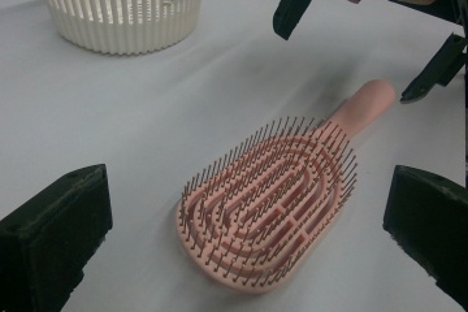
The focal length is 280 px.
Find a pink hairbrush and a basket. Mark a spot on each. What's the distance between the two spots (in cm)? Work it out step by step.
Pink hairbrush: pixel (263, 200), depth: about 16.9 cm
Basket: pixel (112, 26), depth: about 23.1 cm
Offset in the image plane: about 17.6 cm
Depth offset = 23.1 - 16.9 = 6.2 cm
Distance = sqrt(offset in the image plane^2 + depth offset^2) = sqrt(17.6^2 + 6.2^2) = 18.7 cm
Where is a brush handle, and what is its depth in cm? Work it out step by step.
Pixel: (372, 100)
Opposite edges: (352, 96), (375, 119)
Apparent size = sqrt((375 - 352)^2 + (119 - 96)^2) = 33 px
Real size: about 2.6 cm
Distance from the camera = focal length * real size / apparent size = 280 * 2.6 / 33 = 22.1 cm
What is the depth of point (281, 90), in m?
0.265
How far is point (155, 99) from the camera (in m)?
0.229
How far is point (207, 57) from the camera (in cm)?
28.1
